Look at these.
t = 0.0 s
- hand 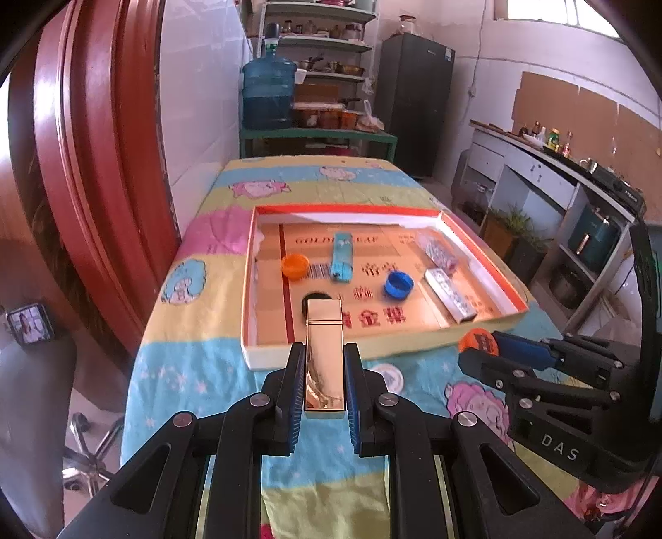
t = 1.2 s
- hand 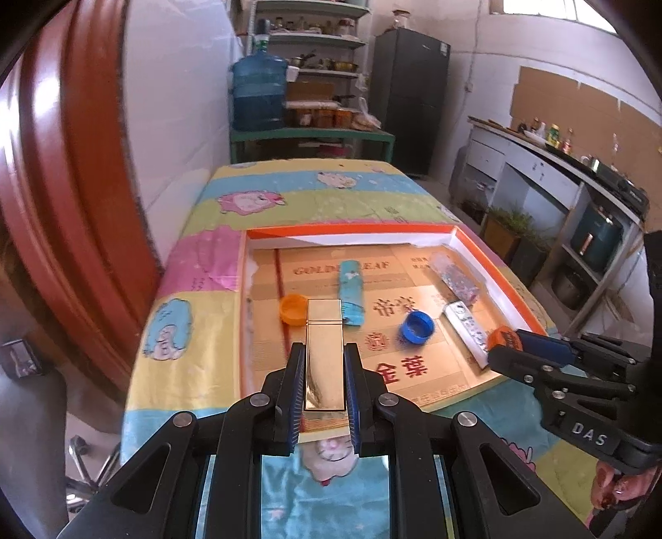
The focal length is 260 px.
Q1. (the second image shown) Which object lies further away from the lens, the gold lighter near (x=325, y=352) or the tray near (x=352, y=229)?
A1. the tray

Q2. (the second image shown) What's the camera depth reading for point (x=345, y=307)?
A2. approx. 231 mm

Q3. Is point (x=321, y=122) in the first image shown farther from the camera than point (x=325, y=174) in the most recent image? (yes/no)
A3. yes

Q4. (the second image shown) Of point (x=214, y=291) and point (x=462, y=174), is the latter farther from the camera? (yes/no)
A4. yes

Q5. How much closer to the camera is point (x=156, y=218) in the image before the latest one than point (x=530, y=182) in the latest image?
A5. 889 mm

